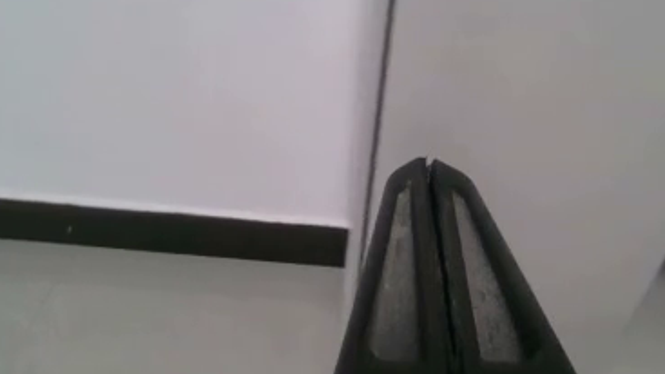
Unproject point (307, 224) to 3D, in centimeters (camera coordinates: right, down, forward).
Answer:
(-3.4, 5.1, 83.6)

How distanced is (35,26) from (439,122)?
521mm

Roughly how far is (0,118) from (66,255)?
0.21 metres

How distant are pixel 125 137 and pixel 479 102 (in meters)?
0.52

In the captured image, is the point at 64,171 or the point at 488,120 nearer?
the point at 488,120

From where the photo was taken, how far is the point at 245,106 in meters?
0.74

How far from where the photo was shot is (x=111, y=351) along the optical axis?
30.56 inches

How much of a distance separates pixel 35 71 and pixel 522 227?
59.6 cm

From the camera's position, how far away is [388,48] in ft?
1.26

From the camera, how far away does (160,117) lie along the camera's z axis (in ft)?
2.50

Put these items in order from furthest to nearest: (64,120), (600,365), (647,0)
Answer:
(64,120) → (600,365) → (647,0)

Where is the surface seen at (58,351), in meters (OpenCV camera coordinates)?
(-0.344, 0.207, 0.772)

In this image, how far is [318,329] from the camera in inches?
31.73

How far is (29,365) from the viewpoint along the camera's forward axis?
29.80 inches

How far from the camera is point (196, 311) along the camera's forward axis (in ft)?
2.69

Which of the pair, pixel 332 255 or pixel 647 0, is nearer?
pixel 647 0

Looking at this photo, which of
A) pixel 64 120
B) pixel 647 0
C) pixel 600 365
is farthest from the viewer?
pixel 64 120

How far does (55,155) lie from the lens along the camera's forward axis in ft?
2.64

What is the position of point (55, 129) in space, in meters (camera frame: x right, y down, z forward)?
(-0.349, -0.072, 0.782)

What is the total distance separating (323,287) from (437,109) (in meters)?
0.49

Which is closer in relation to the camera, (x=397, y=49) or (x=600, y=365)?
(x=397, y=49)

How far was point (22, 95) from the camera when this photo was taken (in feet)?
2.48

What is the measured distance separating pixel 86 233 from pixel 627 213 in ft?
2.32
